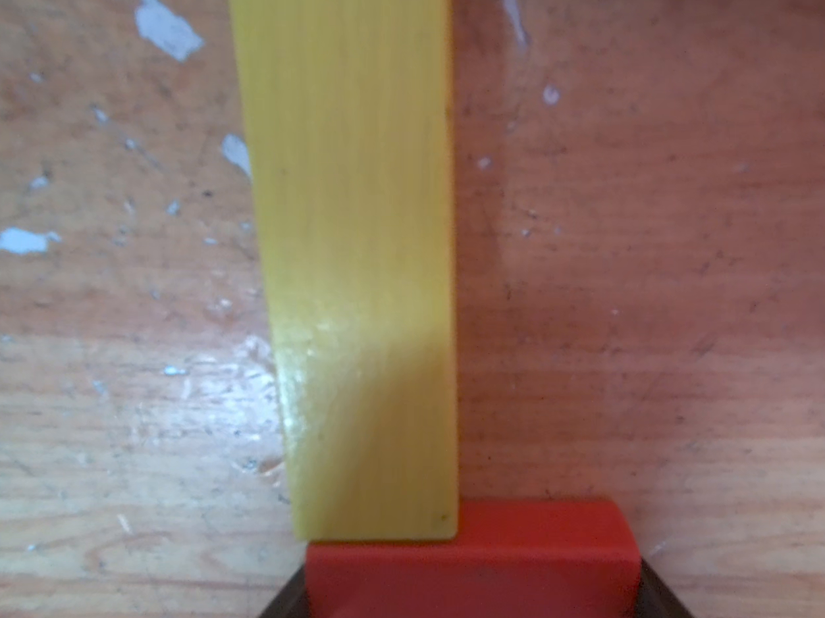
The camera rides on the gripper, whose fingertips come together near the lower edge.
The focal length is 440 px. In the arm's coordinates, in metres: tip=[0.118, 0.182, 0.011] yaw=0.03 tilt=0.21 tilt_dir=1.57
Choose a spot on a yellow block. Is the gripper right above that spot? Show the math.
Yellow block: at (338, 9)
Where the gripper would land: (476, 581)
Offset right in the image: about -0.018 m
Offset up in the image: about 0.096 m
Image right, in the arm's axes = (cos(yaw), sin(yaw)) = (cos(0.03), sin(0.03)) = (1.000, 0.030)
Image up, in the arm's axes = (-sin(yaw), cos(yaw)) = (-0.030, 1.000)
Move = offset right * image right + offset up * image up = -0.018 * (1.000, 0.030) + 0.096 * (-0.030, 1.000) = (-0.021, 0.095) m
New position = tip + move = (0.118, 0.182) + (-0.021, 0.095) = (0.097, 0.277) m
Length of the move = sqrt((-0.021)^2 + 0.095^2) = 0.097 m
Lined up (within 0.02 m)? 0.097 >= 0.02, so no
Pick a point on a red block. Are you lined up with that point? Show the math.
Red block: at (509, 604)
Where the gripper would land: (476, 581)
Offset right in the image: about 0.006 m
Offset up in the image: about 0.008 m (measured in the arm's xy plane; from this camera angle, the point appears below the landing spot)
Image right, in the arm's axes = (cos(yaw), sin(yaw)) = (cos(0.03), sin(0.03)) = (1.000, 0.030)
Image up, in the arm's axes = (-sin(yaw), cos(yaw)) = (-0.030, 1.000)
Move = offset right * image right + offset up * image up = 0.006 * (1.000, 0.030) + 0.008 * (-0.030, 1.000) = (0.006, 0.008) m
New position = tip + move = (0.118, 0.182) + (0.006, 0.008) = (0.124, 0.190) m
Length of the move = sqrt(0.006^2 + 0.008^2) = 0.010 m
Lined up (within 0.02 m)? 0.010 < 0.02, so yes
